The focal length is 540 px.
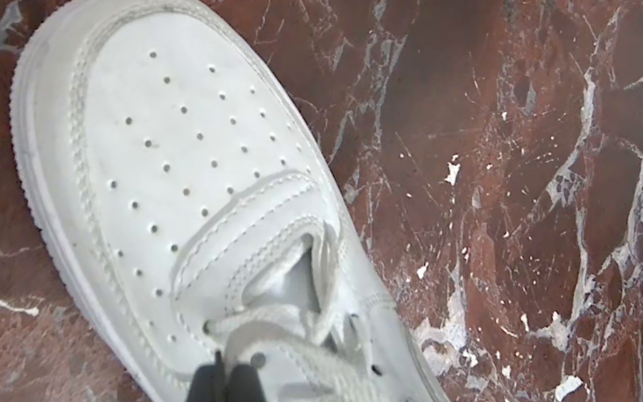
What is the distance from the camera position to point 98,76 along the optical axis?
133mm

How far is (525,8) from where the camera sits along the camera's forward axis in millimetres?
331

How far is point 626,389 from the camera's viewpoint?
42.7cm

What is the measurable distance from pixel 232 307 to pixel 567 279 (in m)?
0.286

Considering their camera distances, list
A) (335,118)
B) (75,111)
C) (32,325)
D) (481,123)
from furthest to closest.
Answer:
(481,123) → (335,118) → (32,325) → (75,111)

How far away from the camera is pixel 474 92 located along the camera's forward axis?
30.8cm

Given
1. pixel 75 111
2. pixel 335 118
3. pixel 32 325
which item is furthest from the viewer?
pixel 335 118

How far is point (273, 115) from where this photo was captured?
167 mm

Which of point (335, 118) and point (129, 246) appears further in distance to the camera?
point (335, 118)

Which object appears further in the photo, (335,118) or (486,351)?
(486,351)

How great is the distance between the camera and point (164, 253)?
0.461 ft

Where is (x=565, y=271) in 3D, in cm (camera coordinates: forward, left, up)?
(37.4, -14.3, -3.5)

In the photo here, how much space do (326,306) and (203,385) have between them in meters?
0.073

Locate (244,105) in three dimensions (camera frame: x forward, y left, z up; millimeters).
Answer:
(159, 24, 27)

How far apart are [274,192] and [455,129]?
168 millimetres

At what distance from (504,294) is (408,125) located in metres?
0.114

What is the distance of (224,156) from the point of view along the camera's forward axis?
5.92 inches

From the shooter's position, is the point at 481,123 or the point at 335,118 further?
the point at 481,123

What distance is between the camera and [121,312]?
14.5cm

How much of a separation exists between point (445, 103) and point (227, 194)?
0.178 m

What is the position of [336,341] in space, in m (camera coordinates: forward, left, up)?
(0.165, -0.003, -0.035)

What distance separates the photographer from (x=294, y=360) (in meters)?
0.149

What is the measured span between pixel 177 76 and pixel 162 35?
0.038ft
